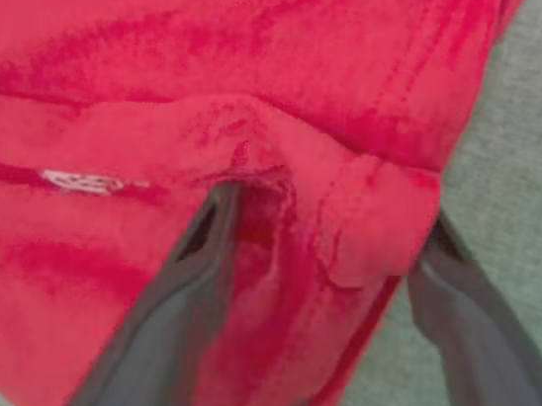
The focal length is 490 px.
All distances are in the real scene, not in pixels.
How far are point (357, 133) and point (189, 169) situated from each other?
1.52 inches

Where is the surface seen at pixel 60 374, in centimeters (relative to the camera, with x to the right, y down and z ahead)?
(-5.0, 4.1, 12.3)

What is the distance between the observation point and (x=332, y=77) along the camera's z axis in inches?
4.22

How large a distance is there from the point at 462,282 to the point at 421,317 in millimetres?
12

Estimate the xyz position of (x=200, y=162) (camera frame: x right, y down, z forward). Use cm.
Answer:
(-1.6, -0.9, 11.0)

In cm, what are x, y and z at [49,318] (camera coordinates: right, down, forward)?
(-5.3, 2.8, 12.3)

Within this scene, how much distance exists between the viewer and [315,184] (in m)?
0.095

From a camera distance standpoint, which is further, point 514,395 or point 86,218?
point 86,218

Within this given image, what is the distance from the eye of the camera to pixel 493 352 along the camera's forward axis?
6.9 cm

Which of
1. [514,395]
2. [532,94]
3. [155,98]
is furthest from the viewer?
[155,98]

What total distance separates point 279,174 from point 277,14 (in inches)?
1.50

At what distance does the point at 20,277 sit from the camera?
0.127 meters

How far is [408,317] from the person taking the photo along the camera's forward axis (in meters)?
0.105

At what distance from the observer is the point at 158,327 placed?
76 millimetres

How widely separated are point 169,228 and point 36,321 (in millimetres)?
42

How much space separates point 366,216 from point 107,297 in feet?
0.218

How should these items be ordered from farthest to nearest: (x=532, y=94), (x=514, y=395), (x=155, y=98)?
(x=155, y=98)
(x=532, y=94)
(x=514, y=395)

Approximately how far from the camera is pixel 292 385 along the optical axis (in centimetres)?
10.8

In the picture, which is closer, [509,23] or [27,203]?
[509,23]

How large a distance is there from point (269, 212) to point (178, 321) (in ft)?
0.129

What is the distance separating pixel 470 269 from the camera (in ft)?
0.264

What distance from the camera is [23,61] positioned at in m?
0.127

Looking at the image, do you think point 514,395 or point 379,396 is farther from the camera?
point 379,396
